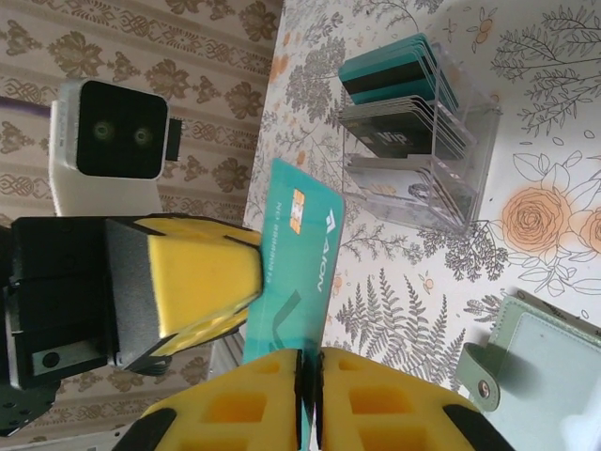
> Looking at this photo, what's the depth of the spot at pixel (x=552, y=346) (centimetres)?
20.0 cm
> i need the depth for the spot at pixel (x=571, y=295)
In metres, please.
0.200 m
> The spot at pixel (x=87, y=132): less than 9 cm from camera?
no
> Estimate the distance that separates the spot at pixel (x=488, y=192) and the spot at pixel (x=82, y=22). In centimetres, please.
61.9 cm
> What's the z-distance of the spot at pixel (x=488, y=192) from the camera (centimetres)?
24.9 cm
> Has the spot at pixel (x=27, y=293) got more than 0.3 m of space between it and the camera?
no
